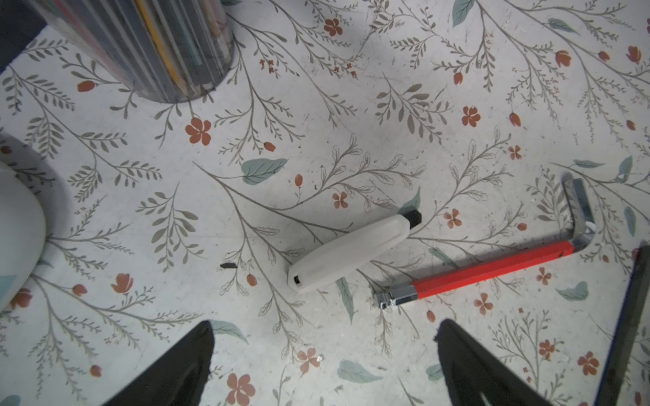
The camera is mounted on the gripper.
(1) Distance, the spot at x=209, y=185 to the red hex key at x=493, y=271 in inches?
Solution: Approximately 8.1 in.
(2) Is the spot at x=461, y=324 out past 20 in from the camera? True or false?
Solution: False.
(3) Which object has the greater depth, the spot at x=188, y=314 or the spot at x=304, y=94?
Solution: The spot at x=304, y=94.
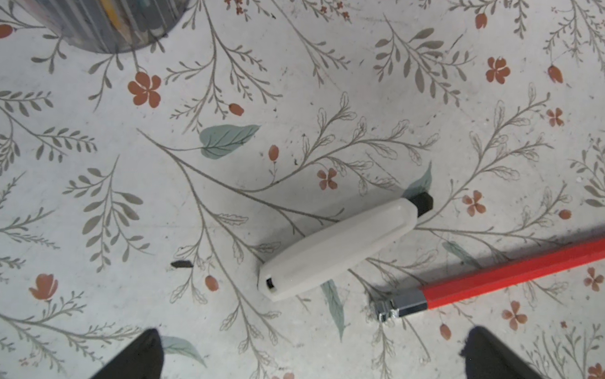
(4) Distance, the spot at x=185, y=7 to the spot at x=500, y=257 in inches?
Solution: Approximately 8.9 in.
(5) Is the red-sleeved hex key at x=524, y=270 out past 3 in from the camera? True or false?
Solution: True.
(6) Which object has the greater depth, the spot at x=130, y=349 or the spot at x=63, y=80?
Solution: The spot at x=63, y=80.
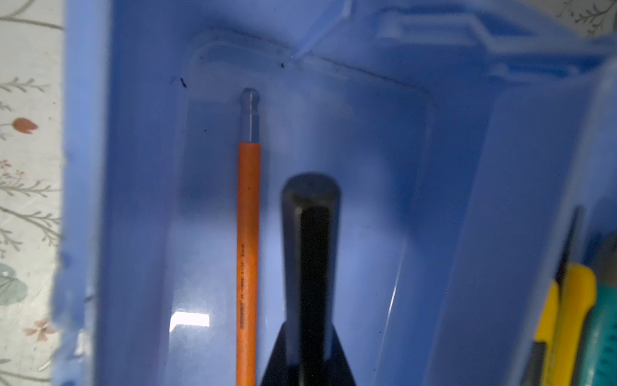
(7) Distance, the orange hex key at x=248, y=244 to the spot at x=35, y=363 in inches?
Solution: Approximately 4.2 in.
(8) Is the orange hex key at x=248, y=244 out past 2 in from the camera? True or false?
Solution: True.
(9) Which object has the greater depth, the tray at x=512, y=203 or the yellow knife at x=568, y=324?
Solution: The yellow knife.
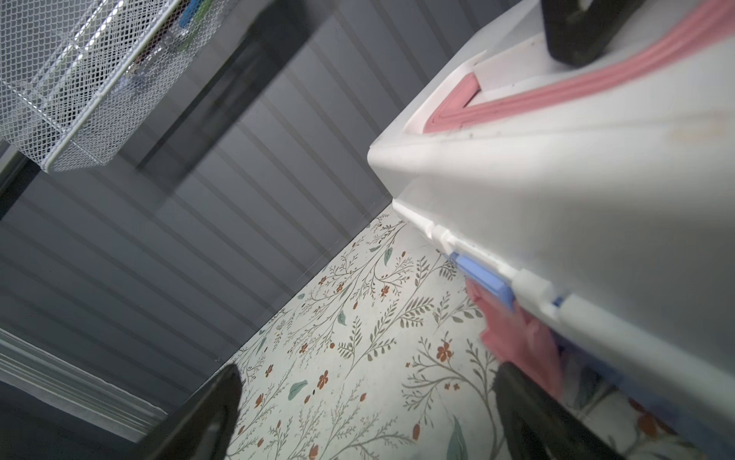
(10) Distance, the spot at x=381, y=203 to the spot at x=282, y=411 in inches?
Solution: Approximately 13.9 in.
(11) Is the spot at x=291, y=364 out past 9 in from the camera? True or false?
Solution: True.
(12) Which object has the greater depth, the spot at x=282, y=411 or the spot at x=426, y=149?
Solution: The spot at x=282, y=411.
